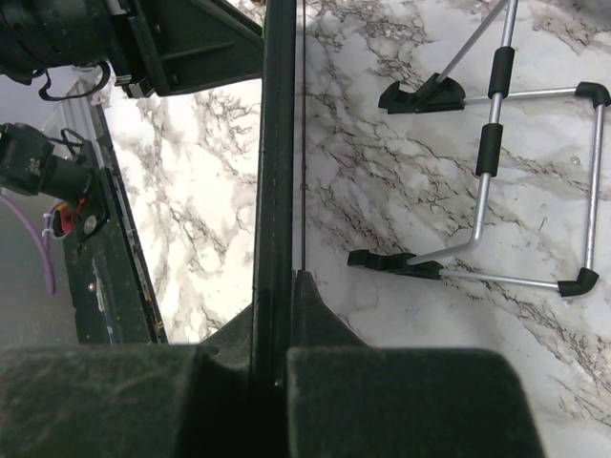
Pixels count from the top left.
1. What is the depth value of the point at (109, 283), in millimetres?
512 millimetres.
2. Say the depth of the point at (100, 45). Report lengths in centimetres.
22.9 centimetres.
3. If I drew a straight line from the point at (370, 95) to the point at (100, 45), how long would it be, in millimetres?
244 millimetres.
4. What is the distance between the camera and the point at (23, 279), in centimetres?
64.4 centimetres.
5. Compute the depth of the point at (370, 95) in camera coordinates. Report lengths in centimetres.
37.8 centimetres.
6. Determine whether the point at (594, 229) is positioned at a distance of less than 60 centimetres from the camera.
Yes.
